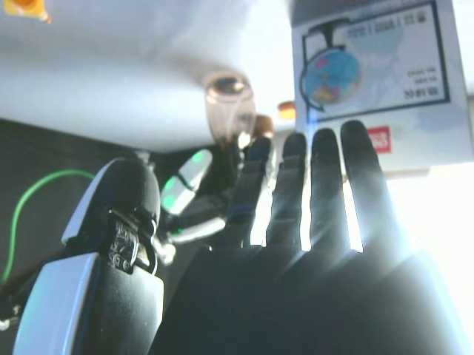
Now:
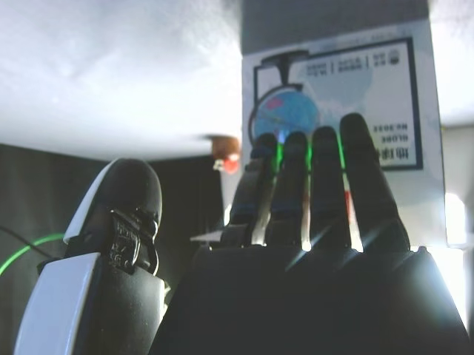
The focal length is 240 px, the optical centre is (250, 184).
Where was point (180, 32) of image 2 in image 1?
[246, 8]
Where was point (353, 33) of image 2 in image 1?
[386, 1]
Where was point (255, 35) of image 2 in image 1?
[305, 8]
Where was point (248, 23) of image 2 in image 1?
out of view
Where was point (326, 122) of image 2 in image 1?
[367, 73]
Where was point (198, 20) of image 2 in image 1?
out of view
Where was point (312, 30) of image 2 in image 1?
[352, 1]
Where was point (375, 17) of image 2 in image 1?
out of view
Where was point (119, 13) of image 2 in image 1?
out of view
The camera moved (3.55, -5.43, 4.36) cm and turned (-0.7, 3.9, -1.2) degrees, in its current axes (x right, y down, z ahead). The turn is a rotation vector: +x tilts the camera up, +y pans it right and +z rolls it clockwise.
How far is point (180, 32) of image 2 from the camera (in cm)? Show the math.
Match in image 1: (246, 8)
Lens distortion: small
With the camera's turn undone = (246, 8) rotated by (0.7, -3.9, 1.2) degrees = (233, 3)
Shift in x = 233 - 180 = 53 px
Pixels from centre = 233 - 250 = -17 px
Depth = (focal length · move right - pixels from centre · move ahead) / shift = (240 · 3.55 - (-17) · 4.36) / 53 = (852 - (-74.12)) / 53 = 926.12 / 53 = 17.5 cm
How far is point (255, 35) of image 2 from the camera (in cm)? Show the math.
Match in image 1: (305, 8)
Lens distortion: small
With the camera's turn undone = (305, 8) rotated by (0.7, -3.9, 1.2) degrees = (292, 7)
Shift in x = 292 - 255 = 37 px
Pixels from centre = 292 - 250 = 42 px
Depth = (focal length · move right - pixels from centre · move ahead) / shift = (240 · 3.55 - 42 · 4.36) / 37 = (852 - 183.12) / 37 = 668.88 / 37 = 18.1 cm
